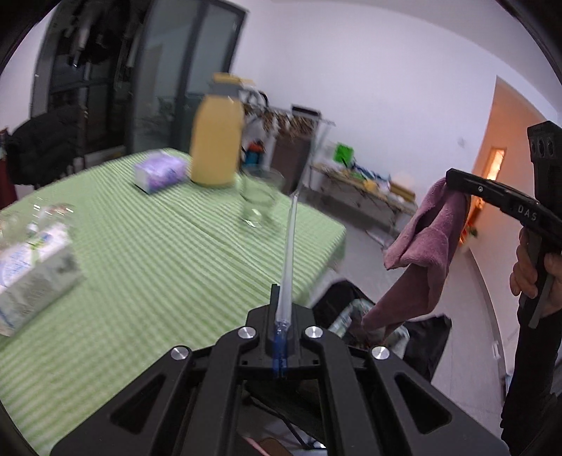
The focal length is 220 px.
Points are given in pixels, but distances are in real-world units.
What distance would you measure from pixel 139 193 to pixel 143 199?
0.045 metres

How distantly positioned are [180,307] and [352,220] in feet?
7.480

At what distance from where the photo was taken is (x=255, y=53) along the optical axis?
6.965ft

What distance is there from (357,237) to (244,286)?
75.63 inches

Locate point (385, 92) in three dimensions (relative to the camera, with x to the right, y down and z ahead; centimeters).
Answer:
(112.4, -153.4, 169.9)

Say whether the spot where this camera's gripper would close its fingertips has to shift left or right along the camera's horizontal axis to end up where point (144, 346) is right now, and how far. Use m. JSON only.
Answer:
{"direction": "left", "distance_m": 0.157}

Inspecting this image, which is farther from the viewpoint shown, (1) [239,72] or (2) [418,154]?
(1) [239,72]

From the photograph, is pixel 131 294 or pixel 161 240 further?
pixel 161 240

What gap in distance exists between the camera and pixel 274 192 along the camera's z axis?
1.399 feet

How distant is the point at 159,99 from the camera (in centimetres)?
164.9

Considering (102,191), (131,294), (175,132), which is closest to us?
(131,294)

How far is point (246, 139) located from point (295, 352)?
3068mm

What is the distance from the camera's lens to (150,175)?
0.440 metres

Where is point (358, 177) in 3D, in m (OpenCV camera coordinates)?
(0.809, -0.608, 2.038)

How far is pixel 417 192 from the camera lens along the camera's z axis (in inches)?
77.11

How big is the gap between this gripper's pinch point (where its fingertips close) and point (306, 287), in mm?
221

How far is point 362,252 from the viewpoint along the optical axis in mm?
1856

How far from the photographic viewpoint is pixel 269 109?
2.067m

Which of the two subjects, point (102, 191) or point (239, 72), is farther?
point (239, 72)

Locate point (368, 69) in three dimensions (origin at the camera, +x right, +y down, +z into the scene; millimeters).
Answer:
(965, -1816, 1667)

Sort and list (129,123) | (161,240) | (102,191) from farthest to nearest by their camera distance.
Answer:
(129,123) → (102,191) → (161,240)

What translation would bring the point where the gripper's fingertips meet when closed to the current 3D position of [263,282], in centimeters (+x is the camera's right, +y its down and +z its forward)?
(-2.4, 3.5, 19.9)

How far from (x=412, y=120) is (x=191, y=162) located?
222.9 centimetres

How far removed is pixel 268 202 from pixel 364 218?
2.244 meters

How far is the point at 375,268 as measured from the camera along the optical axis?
1.696 m

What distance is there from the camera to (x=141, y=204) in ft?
1.389

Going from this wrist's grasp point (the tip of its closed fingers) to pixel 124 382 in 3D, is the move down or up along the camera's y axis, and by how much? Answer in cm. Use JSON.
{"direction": "down", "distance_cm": 12.2}
